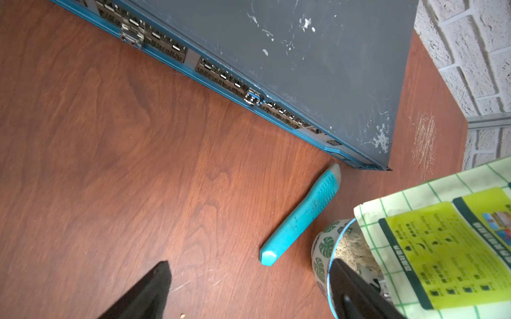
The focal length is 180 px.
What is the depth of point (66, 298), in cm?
12.9
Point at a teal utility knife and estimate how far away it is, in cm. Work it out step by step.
Position in the image: (293, 226)
Edge pixels: (262, 264), (340, 170)
Size in pixels = sqrt((340 - 262)^2 + (264 - 170)^2) = 122 px
True size ≈ 15.4 cm
Depth = focal length * true size / size in pixels = 180 * 15.4 / 122 = 22.7 cm
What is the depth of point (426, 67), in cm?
40.9
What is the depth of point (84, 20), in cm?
13.1
